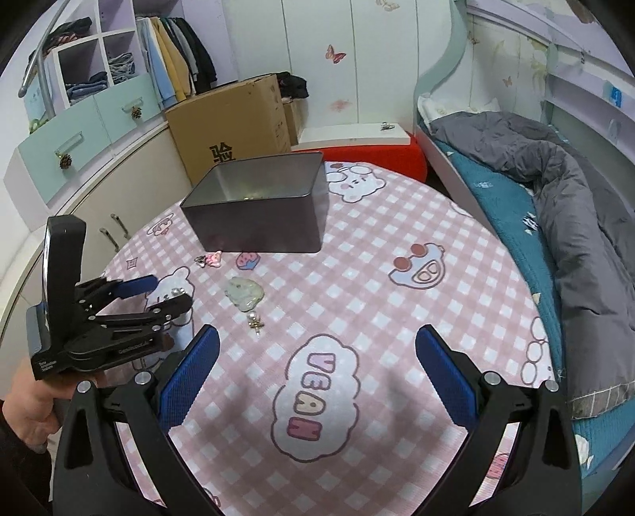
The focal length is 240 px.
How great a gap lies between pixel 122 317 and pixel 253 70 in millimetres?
1592

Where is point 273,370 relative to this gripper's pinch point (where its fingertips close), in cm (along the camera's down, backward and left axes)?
(4.7, -4.0, 3.4)

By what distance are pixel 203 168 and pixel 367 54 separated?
3.774ft

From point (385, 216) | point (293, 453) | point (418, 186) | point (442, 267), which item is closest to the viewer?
point (293, 453)

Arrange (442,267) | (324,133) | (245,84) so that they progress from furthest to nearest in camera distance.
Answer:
(324,133)
(245,84)
(442,267)

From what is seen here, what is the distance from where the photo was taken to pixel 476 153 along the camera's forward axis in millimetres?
868

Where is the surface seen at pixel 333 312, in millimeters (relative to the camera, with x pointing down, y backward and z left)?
(44, -198, -14)

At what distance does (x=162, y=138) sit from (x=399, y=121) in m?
1.39

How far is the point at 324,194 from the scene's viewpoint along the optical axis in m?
0.26

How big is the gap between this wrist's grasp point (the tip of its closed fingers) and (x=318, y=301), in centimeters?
7.8

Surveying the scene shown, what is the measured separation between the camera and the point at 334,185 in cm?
32.0

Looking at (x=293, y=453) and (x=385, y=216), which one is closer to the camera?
(x=293, y=453)

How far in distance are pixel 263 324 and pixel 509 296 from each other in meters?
0.23

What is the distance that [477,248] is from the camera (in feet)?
0.72

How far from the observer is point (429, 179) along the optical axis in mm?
1427

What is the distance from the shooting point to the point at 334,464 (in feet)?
0.38

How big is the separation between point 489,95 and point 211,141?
5.675 ft

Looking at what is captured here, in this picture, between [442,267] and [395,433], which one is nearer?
[395,433]

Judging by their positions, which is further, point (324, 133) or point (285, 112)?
point (324, 133)

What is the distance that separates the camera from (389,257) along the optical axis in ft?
0.75

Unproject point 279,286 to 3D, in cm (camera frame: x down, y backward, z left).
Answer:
(2.5, -22.3, 3.4)

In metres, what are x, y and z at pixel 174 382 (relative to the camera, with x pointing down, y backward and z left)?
(0.041, -0.065, 0.048)

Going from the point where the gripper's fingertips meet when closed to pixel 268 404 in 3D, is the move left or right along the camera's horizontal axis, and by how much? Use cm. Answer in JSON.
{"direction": "left", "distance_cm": 3.6}

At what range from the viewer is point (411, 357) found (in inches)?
6.36

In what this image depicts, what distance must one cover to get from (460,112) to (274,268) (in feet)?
4.85

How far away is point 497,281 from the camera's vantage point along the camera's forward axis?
0.19 meters

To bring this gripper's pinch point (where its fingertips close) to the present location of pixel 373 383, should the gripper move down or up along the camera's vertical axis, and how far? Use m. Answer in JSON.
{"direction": "down", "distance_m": 0.051}
